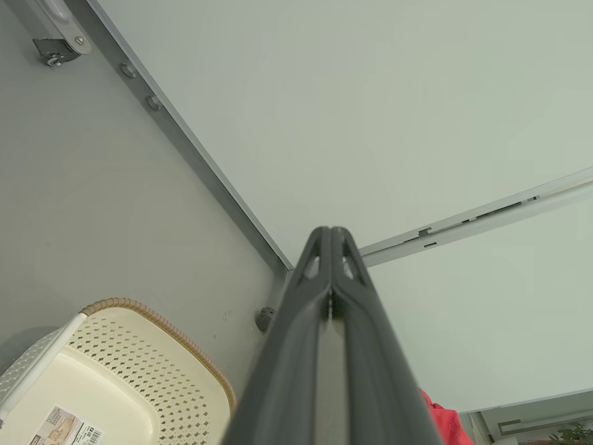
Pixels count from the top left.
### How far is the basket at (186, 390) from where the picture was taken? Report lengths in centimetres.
53.2 cm

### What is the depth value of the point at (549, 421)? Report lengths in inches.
128.0 in

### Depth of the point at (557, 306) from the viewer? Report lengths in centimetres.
92.8 cm

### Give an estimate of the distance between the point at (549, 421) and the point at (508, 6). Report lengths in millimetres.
4541 mm

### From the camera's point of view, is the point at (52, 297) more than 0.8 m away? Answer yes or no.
no

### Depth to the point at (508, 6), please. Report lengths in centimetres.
59.8 cm

